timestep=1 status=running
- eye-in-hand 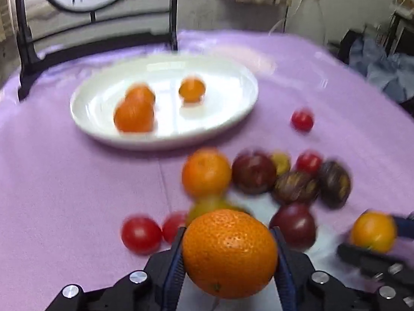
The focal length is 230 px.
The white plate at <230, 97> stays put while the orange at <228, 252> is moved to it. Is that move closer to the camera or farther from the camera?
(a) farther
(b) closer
a
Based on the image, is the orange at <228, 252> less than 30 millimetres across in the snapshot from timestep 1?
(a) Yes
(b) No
b
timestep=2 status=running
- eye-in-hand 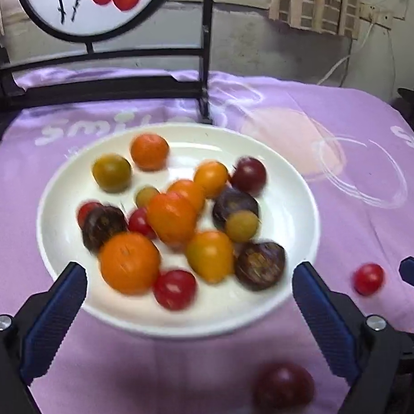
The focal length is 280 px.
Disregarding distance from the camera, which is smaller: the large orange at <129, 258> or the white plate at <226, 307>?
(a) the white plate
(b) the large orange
b
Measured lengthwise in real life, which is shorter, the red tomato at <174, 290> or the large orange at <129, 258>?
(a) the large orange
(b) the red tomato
b
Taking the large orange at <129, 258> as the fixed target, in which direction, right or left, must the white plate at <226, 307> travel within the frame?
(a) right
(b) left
b
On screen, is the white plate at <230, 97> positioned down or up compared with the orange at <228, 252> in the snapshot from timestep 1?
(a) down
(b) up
b
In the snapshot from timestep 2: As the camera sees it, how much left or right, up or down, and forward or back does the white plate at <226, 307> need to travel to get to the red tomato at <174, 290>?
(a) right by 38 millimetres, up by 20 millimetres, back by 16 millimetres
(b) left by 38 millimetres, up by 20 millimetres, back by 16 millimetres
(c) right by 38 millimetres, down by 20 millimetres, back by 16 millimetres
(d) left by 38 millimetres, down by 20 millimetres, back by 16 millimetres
b
